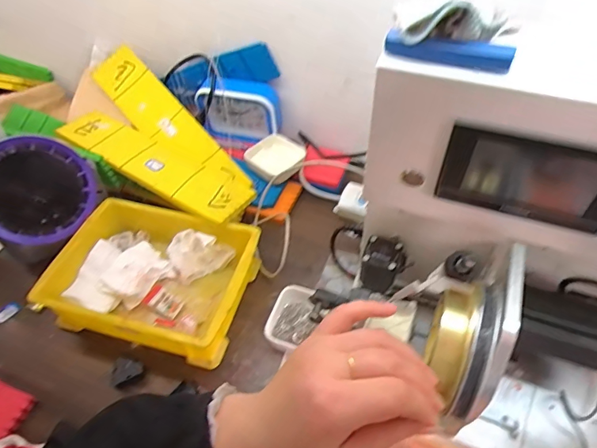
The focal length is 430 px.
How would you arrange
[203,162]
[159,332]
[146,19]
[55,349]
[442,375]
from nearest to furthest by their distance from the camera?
[442,375], [159,332], [55,349], [203,162], [146,19]

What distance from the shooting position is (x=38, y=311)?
576mm

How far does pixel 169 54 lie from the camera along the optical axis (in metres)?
1.083

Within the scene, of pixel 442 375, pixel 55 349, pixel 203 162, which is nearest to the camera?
pixel 442 375

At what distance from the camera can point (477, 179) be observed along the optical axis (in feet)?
1.426

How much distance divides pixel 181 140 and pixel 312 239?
26.8cm

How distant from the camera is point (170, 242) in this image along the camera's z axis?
0.624 metres

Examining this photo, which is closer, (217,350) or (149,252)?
(217,350)

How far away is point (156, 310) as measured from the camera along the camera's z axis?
0.564 m

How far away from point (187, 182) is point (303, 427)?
45.2cm

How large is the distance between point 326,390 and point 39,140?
1.660ft

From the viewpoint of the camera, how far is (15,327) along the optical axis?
0.568 m

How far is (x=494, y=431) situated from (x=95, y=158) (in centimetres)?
62.5

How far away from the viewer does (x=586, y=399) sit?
0.470 metres

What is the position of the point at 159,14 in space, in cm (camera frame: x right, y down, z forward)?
(-32.4, -49.1, 100.2)

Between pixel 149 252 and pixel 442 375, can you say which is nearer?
pixel 442 375

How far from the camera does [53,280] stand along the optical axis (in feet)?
1.747

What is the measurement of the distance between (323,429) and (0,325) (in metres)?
0.526

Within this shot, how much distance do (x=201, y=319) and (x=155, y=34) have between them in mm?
763

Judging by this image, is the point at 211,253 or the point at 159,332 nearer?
the point at 159,332

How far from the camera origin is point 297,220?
2.227 ft

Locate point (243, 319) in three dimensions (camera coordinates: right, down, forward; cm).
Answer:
(-7.3, 12.7, 57.3)

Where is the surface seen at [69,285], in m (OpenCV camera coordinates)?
(-0.300, 0.080, 0.562)
